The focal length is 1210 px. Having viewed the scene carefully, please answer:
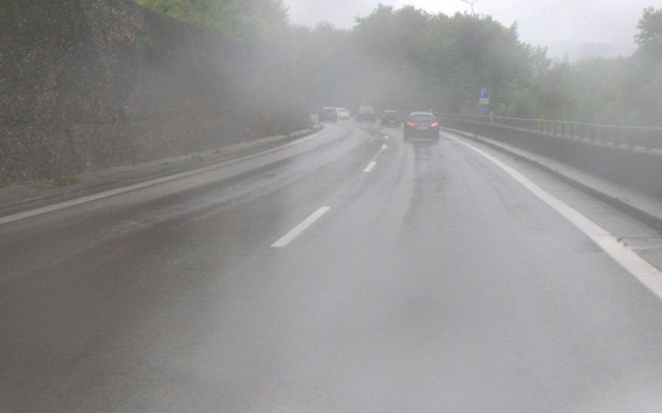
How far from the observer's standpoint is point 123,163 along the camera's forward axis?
28.8 m

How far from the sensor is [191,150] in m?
36.9

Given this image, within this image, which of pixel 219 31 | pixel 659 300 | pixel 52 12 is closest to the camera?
pixel 659 300

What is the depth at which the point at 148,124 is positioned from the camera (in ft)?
106

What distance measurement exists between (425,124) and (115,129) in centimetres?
3293

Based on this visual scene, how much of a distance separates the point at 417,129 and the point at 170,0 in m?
16.7

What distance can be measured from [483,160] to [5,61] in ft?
172

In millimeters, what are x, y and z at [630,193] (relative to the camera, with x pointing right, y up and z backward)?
(5193, 204, -20725)

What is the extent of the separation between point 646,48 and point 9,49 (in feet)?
147

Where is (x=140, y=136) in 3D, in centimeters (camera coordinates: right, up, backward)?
(-469, 169, -3109)

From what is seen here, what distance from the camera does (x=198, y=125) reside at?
129 feet

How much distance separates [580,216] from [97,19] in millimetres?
15573

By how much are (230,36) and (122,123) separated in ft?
75.6

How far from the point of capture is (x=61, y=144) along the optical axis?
24555 mm

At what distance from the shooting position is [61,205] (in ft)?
64.8

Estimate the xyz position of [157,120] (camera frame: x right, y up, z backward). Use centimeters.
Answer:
(-461, 223, -3341)

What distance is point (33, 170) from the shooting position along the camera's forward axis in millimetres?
22607

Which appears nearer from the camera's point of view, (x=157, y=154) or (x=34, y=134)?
(x=34, y=134)

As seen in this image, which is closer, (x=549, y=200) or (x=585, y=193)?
(x=549, y=200)

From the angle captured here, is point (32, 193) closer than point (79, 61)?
Yes

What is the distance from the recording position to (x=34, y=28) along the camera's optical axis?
2464cm

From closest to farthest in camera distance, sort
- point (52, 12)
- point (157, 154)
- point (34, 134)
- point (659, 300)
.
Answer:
1. point (659, 300)
2. point (34, 134)
3. point (52, 12)
4. point (157, 154)

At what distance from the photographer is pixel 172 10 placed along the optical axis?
1904 inches
